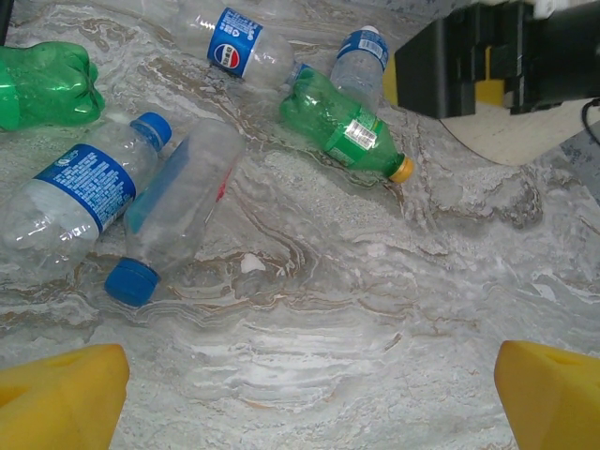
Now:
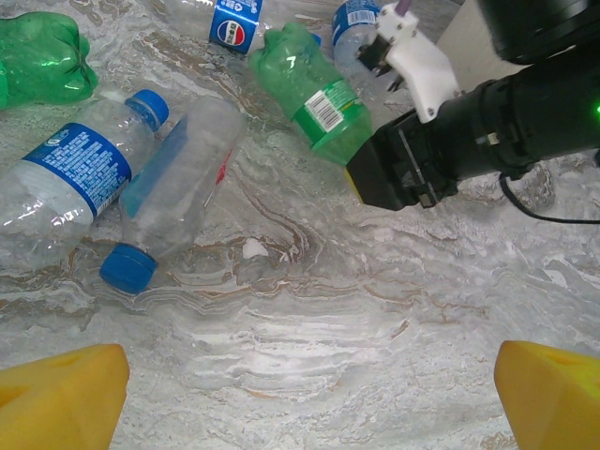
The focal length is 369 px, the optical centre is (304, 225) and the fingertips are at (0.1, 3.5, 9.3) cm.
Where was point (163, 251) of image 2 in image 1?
[165, 265]
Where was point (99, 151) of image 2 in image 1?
[106, 170]
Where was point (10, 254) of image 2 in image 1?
[19, 268]
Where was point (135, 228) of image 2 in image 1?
[138, 243]
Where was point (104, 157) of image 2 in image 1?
[111, 177]
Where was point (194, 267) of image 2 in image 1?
[194, 281]
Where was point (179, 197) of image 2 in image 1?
[181, 214]
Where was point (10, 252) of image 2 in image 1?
[19, 266]
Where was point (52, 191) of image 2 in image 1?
[61, 208]
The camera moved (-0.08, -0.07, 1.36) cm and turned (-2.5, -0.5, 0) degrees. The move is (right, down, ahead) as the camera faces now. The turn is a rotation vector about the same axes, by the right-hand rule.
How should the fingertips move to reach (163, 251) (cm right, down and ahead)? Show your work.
Same point in image 1: (165, 265)
Lens distortion: small
With the camera's turn undone = (165, 265) rotated by (2.5, 0.5, 0) degrees = (169, 249)
Disparity in x = 169 - 163 = 6 px, too small to triangulate
Depth by eye ≈ 25.1 cm
Right of the camera = (x - centre x) · depth / focal length = (163 - 304) · 25.1 / 369 = -9.6 cm
Down from the camera = (y - centre y) · depth / focal length = (251 - 225) · 25.1 / 369 = 1.8 cm
From the fingertips = (right, down, depth) - fingertips = (-9.6, 1.8, 25.1) - (0.1, 3.5, 9.3) = (-9.7, -1.7, 15.8) cm
Between the fingers? no
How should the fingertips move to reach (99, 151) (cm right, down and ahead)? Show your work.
Same point in image 1: (106, 170)
Lens distortion: small
With the camera's turn undone = (106, 170) rotated by (2.5, 0.5, 0) degrees = (109, 154)
Disparity in x = 109 - 99 = 10 px
Pixels from centre = 109 - 304 = -195 px
Depth = (focal length · move right - pixels from centre · move ahead) / disparity = (369 · (-0.08) - (-195) · 1.36) / 10 = (-29.52 - (-265.2)) / 10 = 235.68 / 10 = 23.6 cm
Right of the camera = (x - centre x) · depth / focal length = (99 - 304) · 23.6 / 369 = -13.1 cm
Down from the camera = (y - centre y) · depth / focal length = (151 - 225) · 23.6 / 369 = -4.7 cm
From the fingertips = (right, down, depth) - fingertips = (-13.1, -4.7, 23.6) - (0.1, 3.5, 9.3) = (-13.2, -8.2, 14.3) cm
Between the fingers? no
